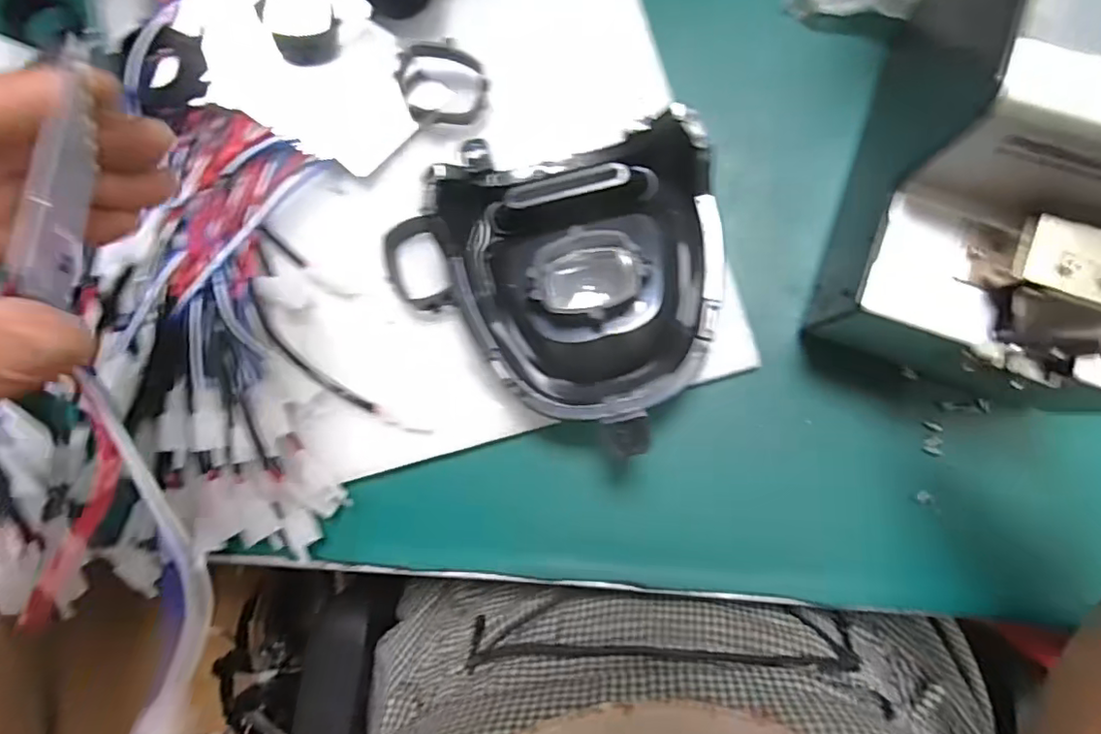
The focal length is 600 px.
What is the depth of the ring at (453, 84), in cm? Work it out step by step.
Edge pixels: (396, 80), (489, 80)
Physical size ≈ 5.0 cm
Size in pixels = 489 - 396 = 93 px
Distance from the camera = focal length × physical size / size in pixels = 600 × 5.0 / 93 = 32.3 cm
